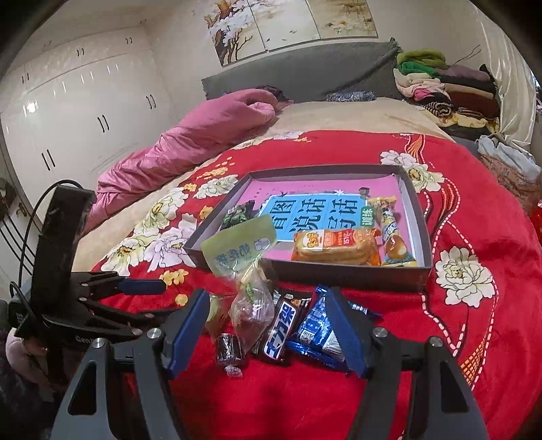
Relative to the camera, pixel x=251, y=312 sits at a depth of 16.3 cm.
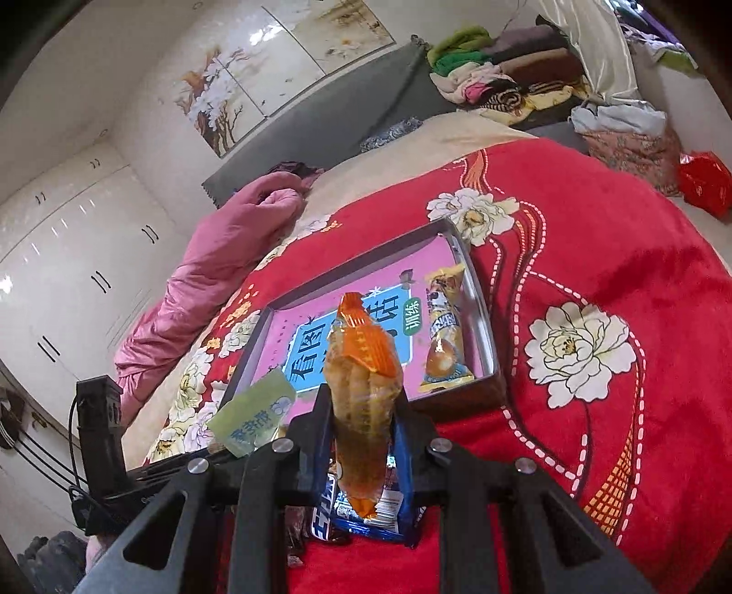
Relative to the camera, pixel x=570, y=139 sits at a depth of 90.1 cm.
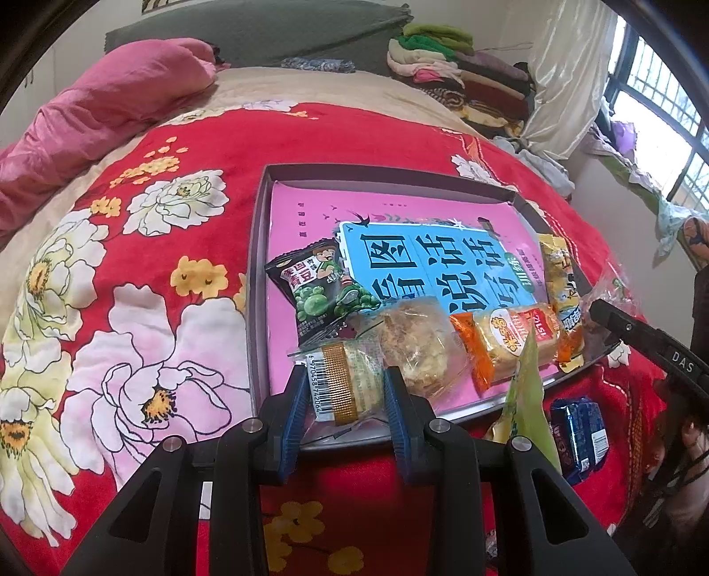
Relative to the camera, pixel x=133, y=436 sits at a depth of 9.4 cm.
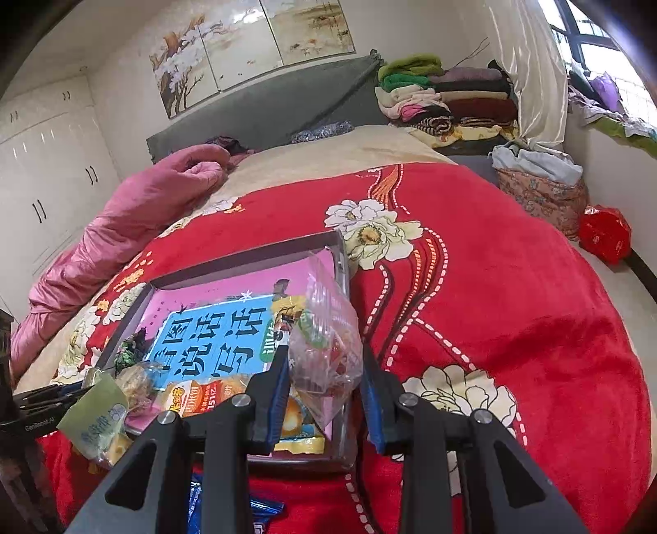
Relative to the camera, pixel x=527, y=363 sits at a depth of 13.5 cm.
